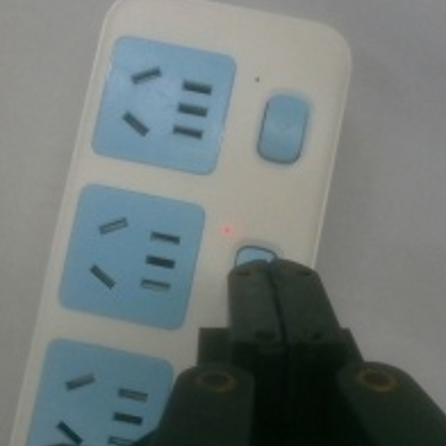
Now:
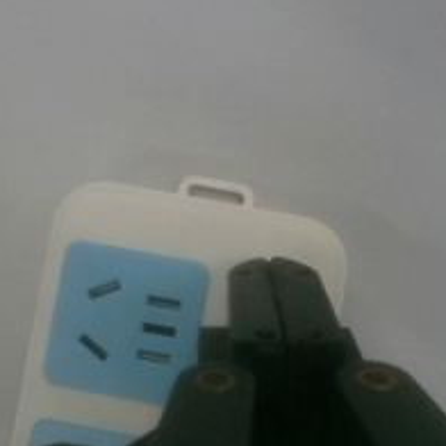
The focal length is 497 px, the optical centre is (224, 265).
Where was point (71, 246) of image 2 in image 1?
[119, 40]
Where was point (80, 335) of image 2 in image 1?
[125, 114]
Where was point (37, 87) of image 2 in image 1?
out of view
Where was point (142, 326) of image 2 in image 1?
[178, 107]
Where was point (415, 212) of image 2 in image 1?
[408, 57]
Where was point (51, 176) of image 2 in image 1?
[92, 18]
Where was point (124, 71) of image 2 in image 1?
out of view
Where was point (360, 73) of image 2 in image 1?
out of view
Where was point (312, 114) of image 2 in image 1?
out of view
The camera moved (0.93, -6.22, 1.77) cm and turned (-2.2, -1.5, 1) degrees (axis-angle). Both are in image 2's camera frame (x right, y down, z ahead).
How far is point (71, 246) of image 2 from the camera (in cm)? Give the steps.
In image 1: (119, 40)
Lens distortion: small
Corrected for the turn = (119, 40) rotated by (2.2, 1.5, -1) degrees = (127, 20)
Parallax in y = 20 - 246 = -226 px
Pixels from centre = 20 - 265 = -245 px
Depth = (focal length * move down - pixels from centre * move ahead) / parallax = (497 * (-6.22) - (-245) * 1.77) / (-226) = (-3091.34 - (-433.65)) / (-226) = -2657.69 / (-226) = 11.8 cm
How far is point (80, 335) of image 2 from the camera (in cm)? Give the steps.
In image 1: (125, 114)
Lens distortion: small
Corrected for the turn = (125, 114) rotated by (2.2, 1.5, -1) degrees = (135, 95)
Parallax in y = 95 - 335 = -240 px
Pixels from centre = 95 - 265 = -170 px
Depth = (focal length * move down - pixels from centre * move ahead) / parallax = (497 * (-6.22) - (-170) * 1.77) / (-240) = (-3091.34 - (-300.9)) / (-240) = -2790.44 / (-240) = 11.6 cm
